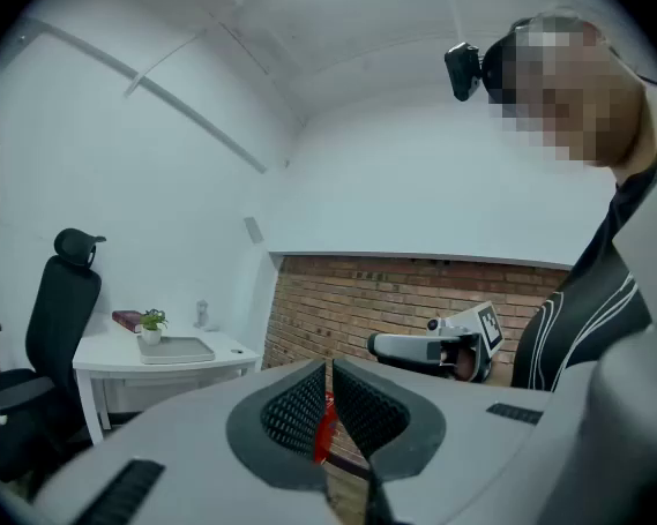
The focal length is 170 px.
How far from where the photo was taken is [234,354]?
70.8cm

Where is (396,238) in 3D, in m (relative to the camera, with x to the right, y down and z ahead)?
(0.359, -0.131, 0.887)

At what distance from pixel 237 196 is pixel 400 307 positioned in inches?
54.50

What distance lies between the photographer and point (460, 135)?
0.853 m

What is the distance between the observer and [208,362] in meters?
0.551

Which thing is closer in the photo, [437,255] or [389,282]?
[437,255]

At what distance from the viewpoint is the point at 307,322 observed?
115.3 centimetres

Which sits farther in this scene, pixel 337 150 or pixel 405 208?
pixel 337 150

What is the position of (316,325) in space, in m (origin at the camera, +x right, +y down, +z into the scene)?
(-0.077, 0.424, 1.110)

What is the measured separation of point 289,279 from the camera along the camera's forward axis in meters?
1.348

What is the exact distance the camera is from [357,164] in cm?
116.3

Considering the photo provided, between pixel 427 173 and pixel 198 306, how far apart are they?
5.395 ft

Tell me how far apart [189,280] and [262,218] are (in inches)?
27.48

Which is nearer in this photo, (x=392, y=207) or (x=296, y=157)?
(x=392, y=207)

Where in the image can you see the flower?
(150, 323)

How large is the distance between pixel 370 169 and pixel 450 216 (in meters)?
0.612

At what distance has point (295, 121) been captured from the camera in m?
1.634

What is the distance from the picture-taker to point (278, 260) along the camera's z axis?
143.4cm
